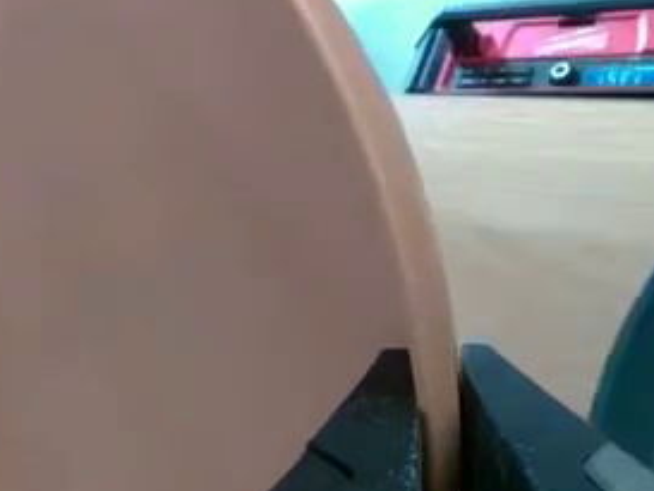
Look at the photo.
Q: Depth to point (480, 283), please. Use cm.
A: 22.9 centimetres
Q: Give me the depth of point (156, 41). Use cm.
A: 13.3 centimetres
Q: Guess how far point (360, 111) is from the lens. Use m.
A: 0.090 metres
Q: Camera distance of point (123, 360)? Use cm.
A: 15.8 centimetres
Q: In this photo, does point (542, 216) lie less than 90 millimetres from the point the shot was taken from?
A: nope
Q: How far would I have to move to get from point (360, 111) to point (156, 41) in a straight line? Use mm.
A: 57 millimetres
